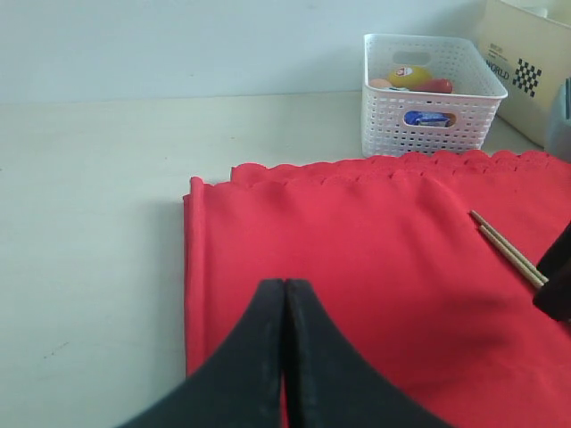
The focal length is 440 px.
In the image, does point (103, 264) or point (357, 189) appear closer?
point (103, 264)

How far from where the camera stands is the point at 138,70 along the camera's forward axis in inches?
24.05

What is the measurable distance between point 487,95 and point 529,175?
100 millimetres

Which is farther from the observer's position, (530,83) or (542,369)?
(530,83)

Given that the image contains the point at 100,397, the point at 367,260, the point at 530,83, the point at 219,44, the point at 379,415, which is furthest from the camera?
the point at 219,44

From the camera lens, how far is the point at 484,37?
1.931 feet

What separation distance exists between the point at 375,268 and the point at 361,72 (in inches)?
15.52

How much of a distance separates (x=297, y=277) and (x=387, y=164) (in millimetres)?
193

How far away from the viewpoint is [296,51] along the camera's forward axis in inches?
24.75

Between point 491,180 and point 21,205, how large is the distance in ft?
1.560

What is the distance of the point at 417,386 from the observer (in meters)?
0.279

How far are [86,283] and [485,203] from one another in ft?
1.211

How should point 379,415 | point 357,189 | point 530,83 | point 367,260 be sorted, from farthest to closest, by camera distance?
point 530,83 → point 357,189 → point 367,260 → point 379,415

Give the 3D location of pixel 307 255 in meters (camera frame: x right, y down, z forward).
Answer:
(0.020, 0.052, 0.370)

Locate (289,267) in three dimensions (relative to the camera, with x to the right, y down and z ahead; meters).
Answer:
(0.005, 0.060, 0.359)

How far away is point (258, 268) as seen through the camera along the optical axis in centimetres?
35.5

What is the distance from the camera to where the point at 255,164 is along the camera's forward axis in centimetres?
46.2

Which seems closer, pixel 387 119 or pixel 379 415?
pixel 379 415

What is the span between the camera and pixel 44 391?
28.1cm

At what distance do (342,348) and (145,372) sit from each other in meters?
0.250

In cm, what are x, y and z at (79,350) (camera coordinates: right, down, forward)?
(-14.0, 10.8, 30.5)

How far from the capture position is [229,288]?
335 millimetres

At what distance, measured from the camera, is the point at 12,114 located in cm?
59.4
